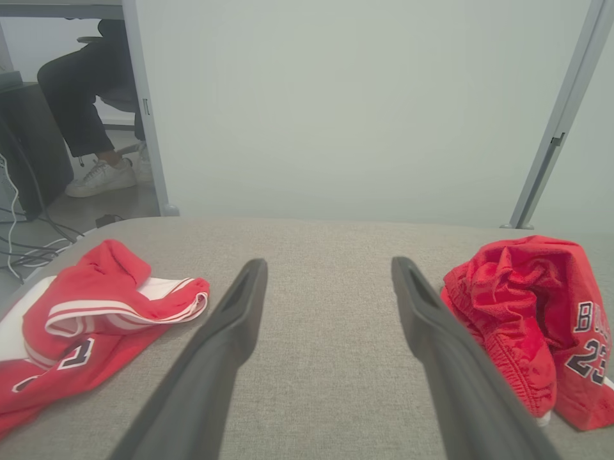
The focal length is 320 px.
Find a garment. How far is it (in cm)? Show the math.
Pixel: (521, 296)
Edge pixels: (503, 241), (559, 413)
Size in the image = √((559 − 503)² + (413 − 241)²) = 181 px
Real size ≈ 15.4 cm
Depth = focal length × real size ÷ size in the image = 320 × 15.4 ÷ 181 = 27.2 cm
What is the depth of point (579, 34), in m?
0.677
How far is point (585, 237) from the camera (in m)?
0.567
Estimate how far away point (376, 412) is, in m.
0.252
